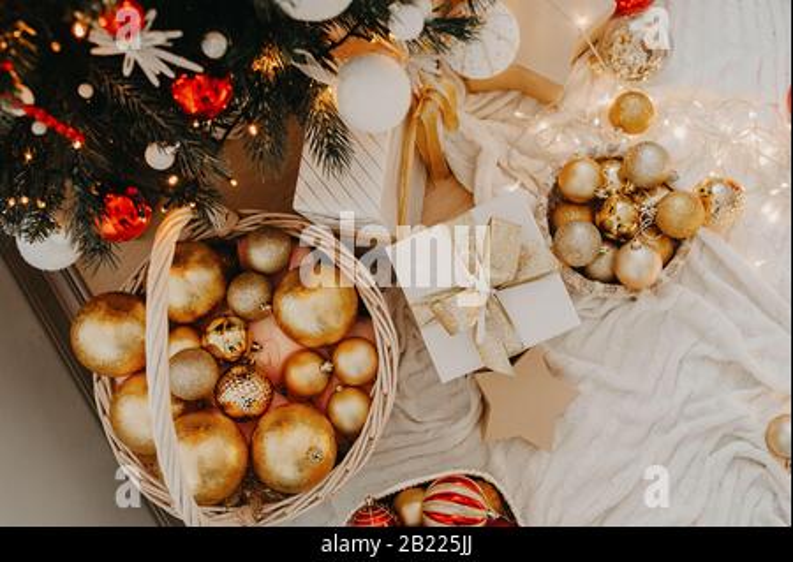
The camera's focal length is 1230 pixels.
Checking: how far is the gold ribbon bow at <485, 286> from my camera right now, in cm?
About 148.8 centimeters from the camera.
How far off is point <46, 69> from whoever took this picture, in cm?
124.0 centimeters.
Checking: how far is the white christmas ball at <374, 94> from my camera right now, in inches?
Approximately 50.6 inches.
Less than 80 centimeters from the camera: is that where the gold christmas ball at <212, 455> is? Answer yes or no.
No
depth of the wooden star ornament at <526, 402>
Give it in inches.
Depth: 61.7 inches.
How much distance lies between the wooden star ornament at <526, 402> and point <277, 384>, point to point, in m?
Just about 0.317 meters.
